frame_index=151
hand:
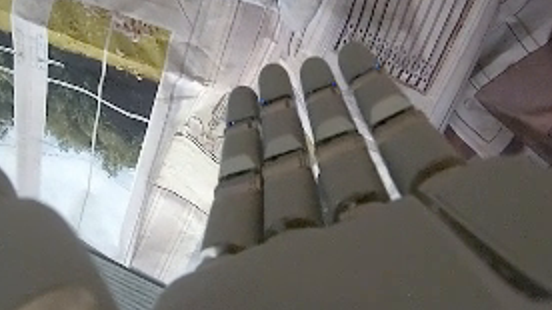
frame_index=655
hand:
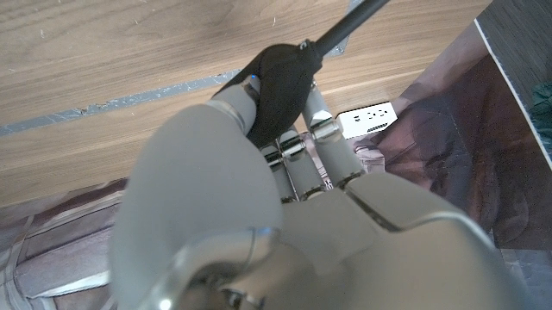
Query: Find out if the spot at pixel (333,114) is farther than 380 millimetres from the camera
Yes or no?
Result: yes
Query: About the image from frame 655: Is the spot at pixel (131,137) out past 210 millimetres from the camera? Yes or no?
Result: yes
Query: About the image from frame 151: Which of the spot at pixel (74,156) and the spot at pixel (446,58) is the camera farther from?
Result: the spot at pixel (74,156)
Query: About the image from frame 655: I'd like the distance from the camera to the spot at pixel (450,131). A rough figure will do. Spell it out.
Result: five hundred nineteen millimetres
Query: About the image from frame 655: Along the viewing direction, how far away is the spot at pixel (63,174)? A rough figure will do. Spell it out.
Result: four hundred twenty-two millimetres
